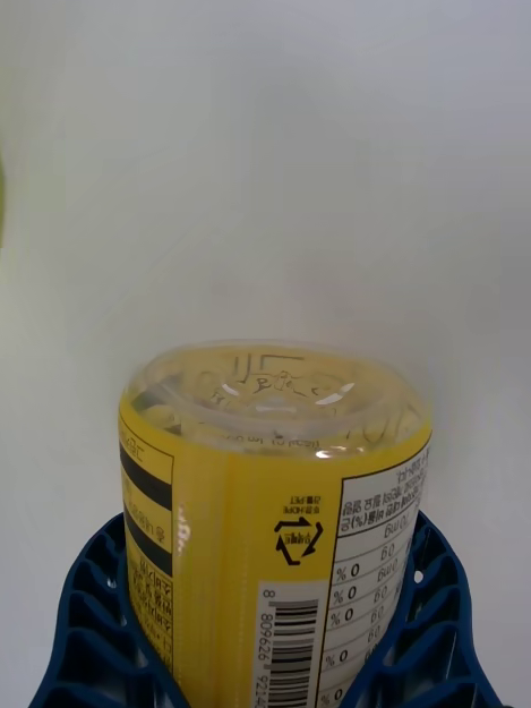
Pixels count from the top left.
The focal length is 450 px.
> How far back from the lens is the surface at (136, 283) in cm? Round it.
19 cm.
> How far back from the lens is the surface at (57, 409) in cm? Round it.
21 cm.
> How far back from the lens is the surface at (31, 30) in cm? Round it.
19 cm.
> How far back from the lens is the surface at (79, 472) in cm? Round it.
21 cm.
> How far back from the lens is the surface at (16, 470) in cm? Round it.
23 cm.
